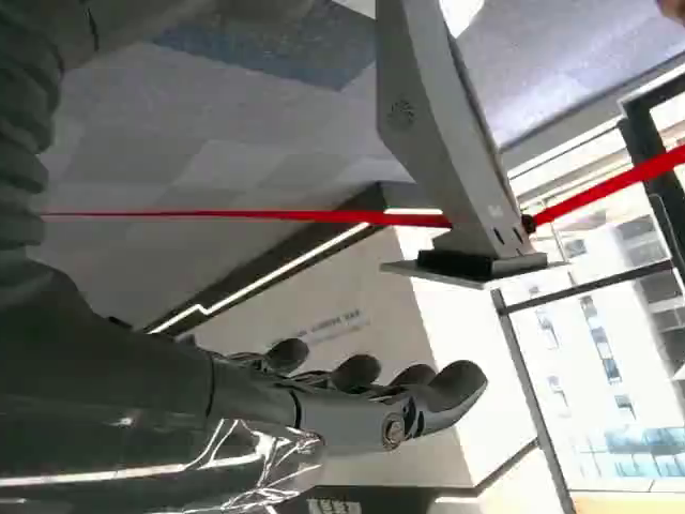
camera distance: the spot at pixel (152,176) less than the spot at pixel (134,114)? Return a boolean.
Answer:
False
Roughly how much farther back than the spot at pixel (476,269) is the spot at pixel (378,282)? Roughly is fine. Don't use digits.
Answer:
Two hundred twenty-five centimetres.
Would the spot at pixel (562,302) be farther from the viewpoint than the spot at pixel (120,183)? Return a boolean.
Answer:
True
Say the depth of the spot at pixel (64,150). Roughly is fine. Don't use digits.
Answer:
One hundred ninety-two centimetres.
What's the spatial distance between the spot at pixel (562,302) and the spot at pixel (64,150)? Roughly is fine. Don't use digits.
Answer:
Three hundred twenty-nine centimetres.
